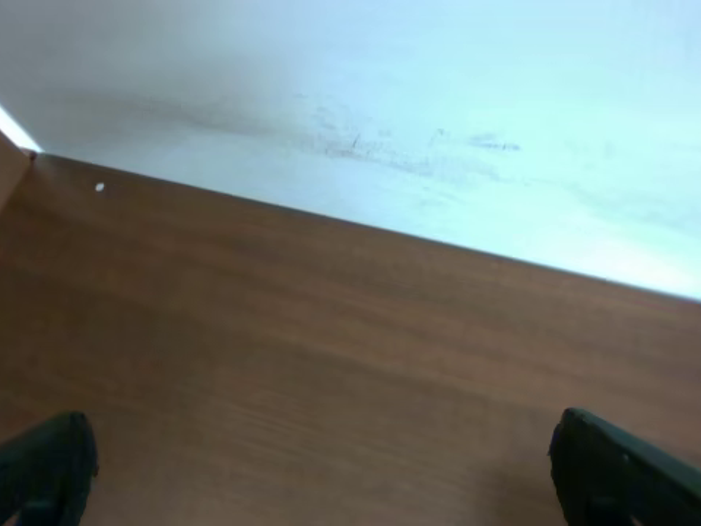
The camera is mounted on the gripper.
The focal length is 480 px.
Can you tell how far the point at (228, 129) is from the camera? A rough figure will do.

The point at (228, 129) sits about 17 in away.

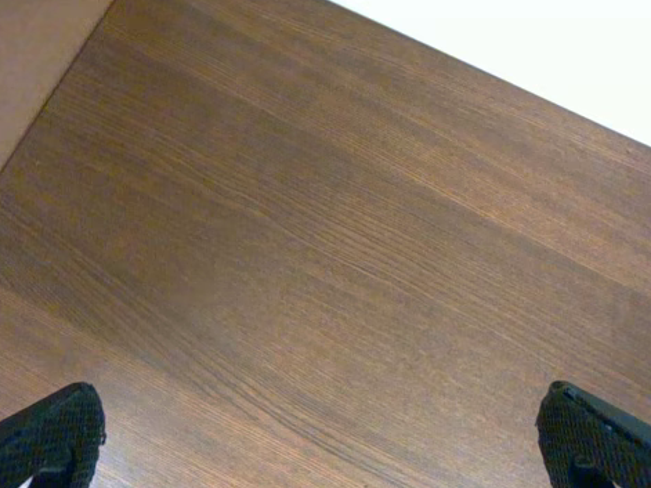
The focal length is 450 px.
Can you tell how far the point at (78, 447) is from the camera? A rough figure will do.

The point at (78, 447) sits about 3 in away.

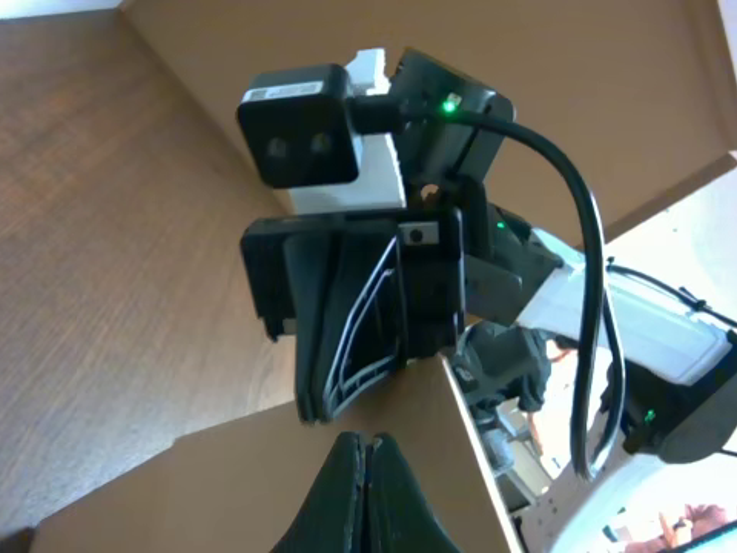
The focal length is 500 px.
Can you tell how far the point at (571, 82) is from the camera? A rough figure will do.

The point at (571, 82) sits about 34 in away.

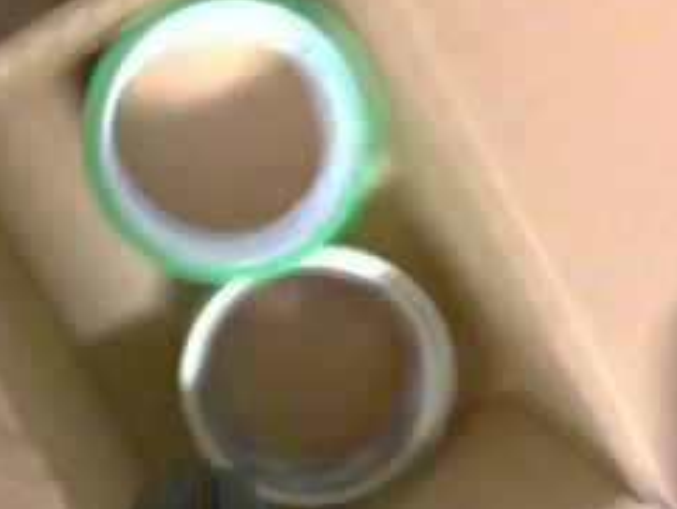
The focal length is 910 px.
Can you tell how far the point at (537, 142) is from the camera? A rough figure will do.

The point at (537, 142) sits about 10 in away.

